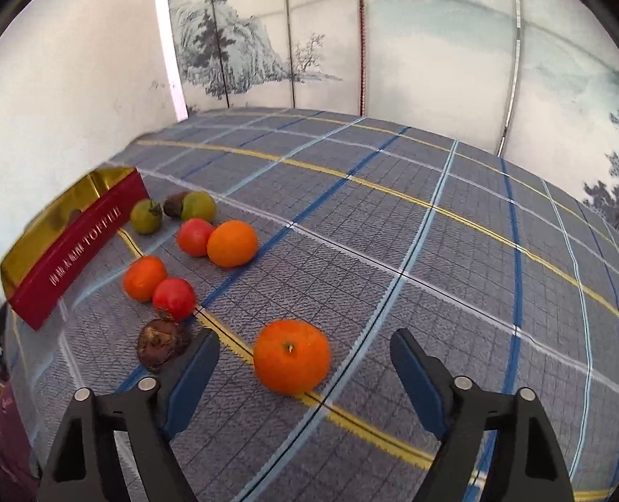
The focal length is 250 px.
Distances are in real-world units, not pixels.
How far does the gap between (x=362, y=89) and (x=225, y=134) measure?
0.56 meters

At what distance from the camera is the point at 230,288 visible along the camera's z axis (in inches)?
6.94

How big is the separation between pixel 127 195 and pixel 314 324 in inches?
10.59

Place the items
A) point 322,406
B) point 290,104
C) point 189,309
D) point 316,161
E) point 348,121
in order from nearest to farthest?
point 322,406
point 189,309
point 316,161
point 348,121
point 290,104

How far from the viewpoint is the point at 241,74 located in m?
1.14

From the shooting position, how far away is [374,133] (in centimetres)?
41.8

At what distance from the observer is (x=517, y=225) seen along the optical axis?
0.23 metres

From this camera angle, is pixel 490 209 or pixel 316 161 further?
pixel 316 161

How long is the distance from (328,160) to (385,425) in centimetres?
30.8

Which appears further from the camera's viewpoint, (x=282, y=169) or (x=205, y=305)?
(x=282, y=169)

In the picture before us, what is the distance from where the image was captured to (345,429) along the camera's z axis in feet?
0.35

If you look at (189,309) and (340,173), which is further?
(340,173)

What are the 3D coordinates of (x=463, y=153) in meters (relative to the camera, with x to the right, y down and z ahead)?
(0.276, -0.179, 0.373)

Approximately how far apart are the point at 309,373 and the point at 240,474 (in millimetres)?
69

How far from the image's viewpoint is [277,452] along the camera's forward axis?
98mm

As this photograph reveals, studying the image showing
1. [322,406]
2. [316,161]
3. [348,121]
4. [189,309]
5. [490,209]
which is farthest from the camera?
[348,121]

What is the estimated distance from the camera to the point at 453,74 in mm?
534

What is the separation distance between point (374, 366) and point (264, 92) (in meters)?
1.39

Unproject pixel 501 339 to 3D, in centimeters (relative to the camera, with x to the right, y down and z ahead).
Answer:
(13.7, 6.0, 13.4)

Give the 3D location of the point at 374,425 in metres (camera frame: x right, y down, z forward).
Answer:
(0.035, 0.091, 0.107)

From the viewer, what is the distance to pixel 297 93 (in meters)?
1.04

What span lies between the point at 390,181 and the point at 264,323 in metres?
0.22

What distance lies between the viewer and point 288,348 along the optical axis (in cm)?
11.1
